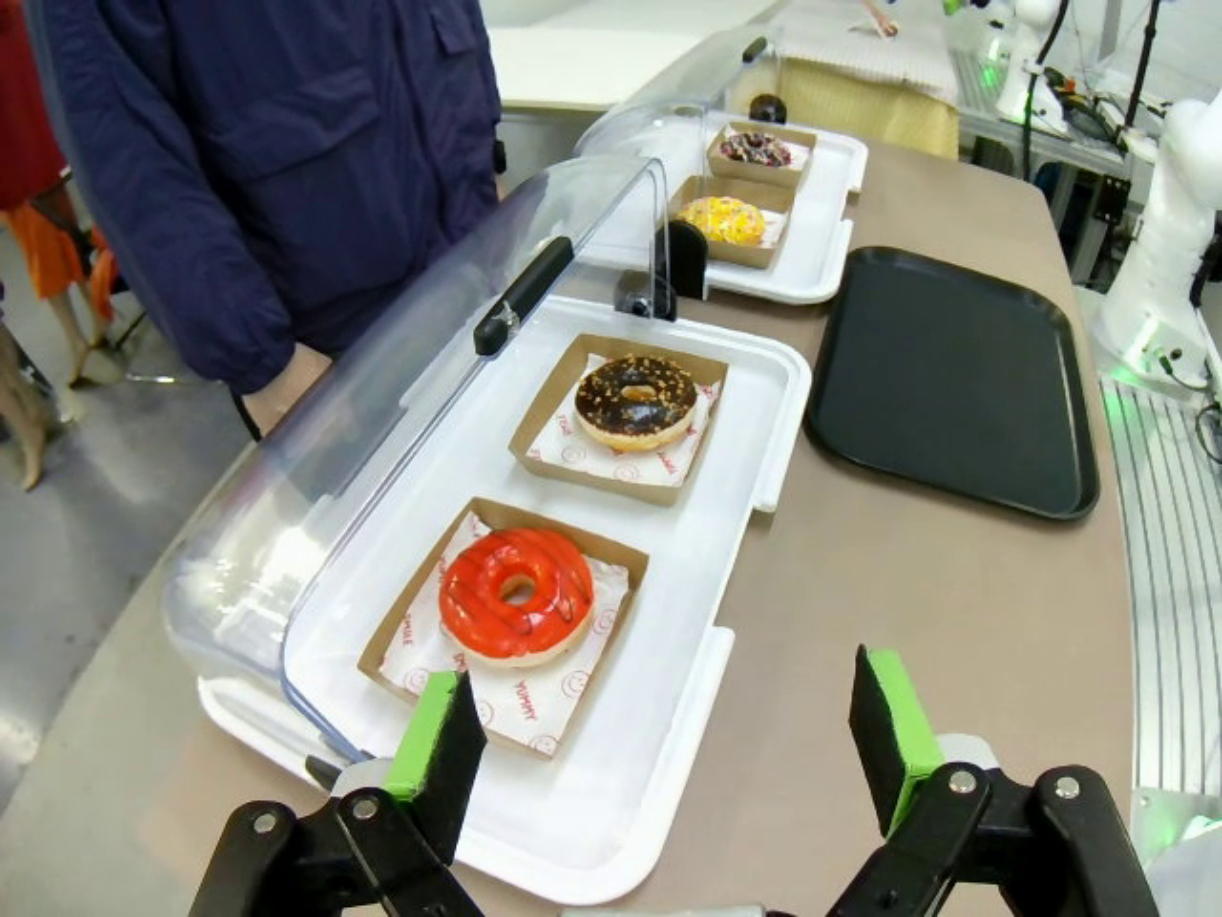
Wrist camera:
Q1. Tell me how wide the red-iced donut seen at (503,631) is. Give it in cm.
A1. around 9.4 cm

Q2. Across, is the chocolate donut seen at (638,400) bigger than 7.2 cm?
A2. yes

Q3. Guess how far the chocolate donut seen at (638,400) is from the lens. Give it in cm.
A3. around 53.7 cm

